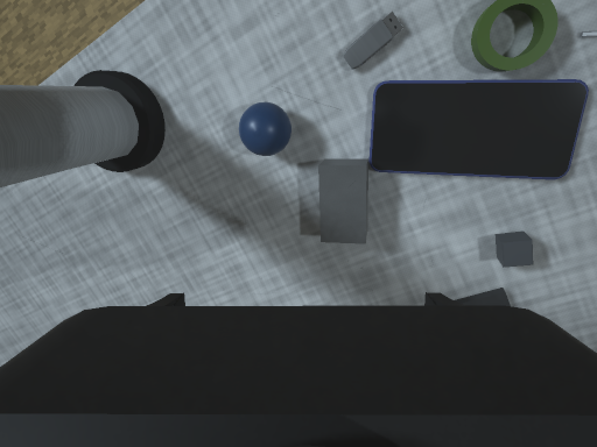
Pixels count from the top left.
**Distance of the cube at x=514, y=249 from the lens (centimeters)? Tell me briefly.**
The z-distance from the camera to the cube at x=514, y=249 is 28.8 cm.

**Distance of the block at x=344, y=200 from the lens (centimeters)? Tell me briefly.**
The z-distance from the camera to the block at x=344, y=200 is 29.7 cm.

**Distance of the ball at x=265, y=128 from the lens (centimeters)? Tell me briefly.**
The z-distance from the camera to the ball at x=265, y=128 is 28.0 cm.

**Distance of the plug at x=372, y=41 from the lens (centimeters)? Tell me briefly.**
The z-distance from the camera to the plug at x=372, y=41 is 27.3 cm.

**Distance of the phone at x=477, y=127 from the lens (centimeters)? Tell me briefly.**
The z-distance from the camera to the phone at x=477, y=127 is 27.8 cm.

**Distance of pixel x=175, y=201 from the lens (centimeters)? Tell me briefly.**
The z-distance from the camera to pixel x=175, y=201 is 36.7 cm.

